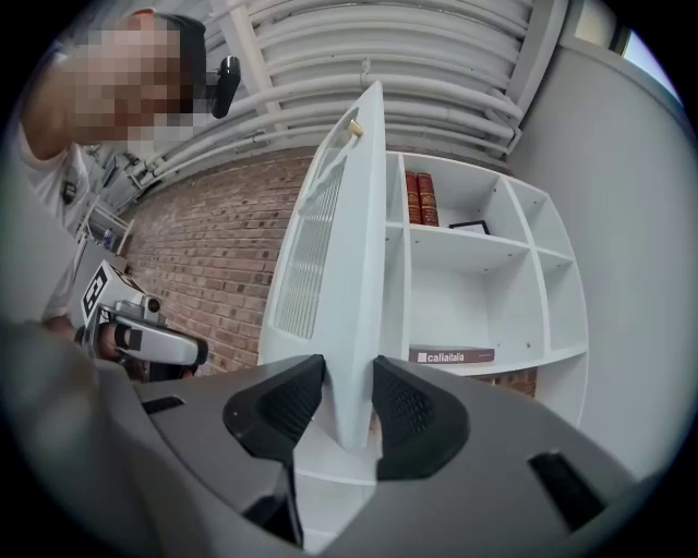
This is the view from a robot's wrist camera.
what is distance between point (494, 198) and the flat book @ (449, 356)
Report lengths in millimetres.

597

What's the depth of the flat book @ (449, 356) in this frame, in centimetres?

32.4

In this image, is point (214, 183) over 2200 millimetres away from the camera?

no

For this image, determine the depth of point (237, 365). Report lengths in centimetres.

57.5

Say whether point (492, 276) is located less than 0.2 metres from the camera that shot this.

no

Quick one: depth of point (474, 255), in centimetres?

42.5

